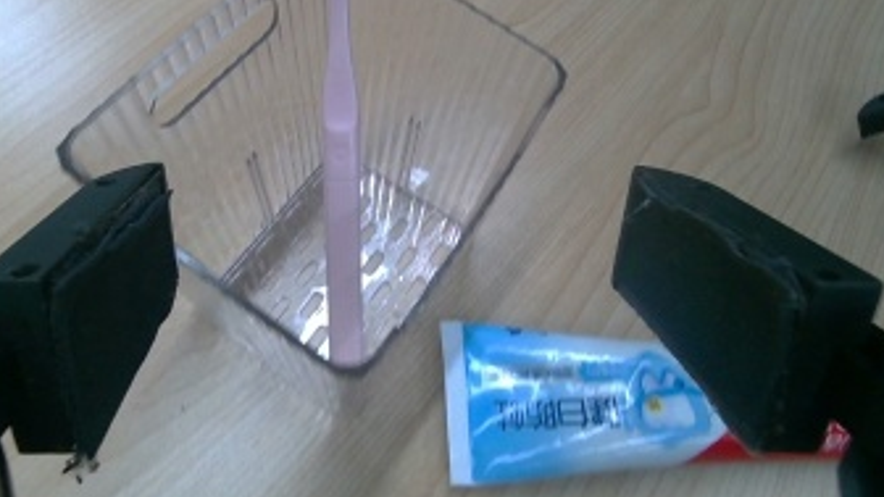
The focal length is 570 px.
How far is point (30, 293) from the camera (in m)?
0.065
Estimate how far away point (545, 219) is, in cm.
26.0
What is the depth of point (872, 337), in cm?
6.6
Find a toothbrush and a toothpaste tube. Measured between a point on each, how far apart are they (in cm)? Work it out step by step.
Toothbrush: at (343, 109), depth ≈ 18.1 cm
Toothpaste tube: at (566, 406), depth ≈ 20.3 cm
Gap in the image plane ≈ 12.9 cm
Depth gap = 20.3 − 18.1 = 2.2 cm
Total distance = √(gap in the image plane² + depth gap²) = √(12.9² + 2.2²) = 13.1 cm
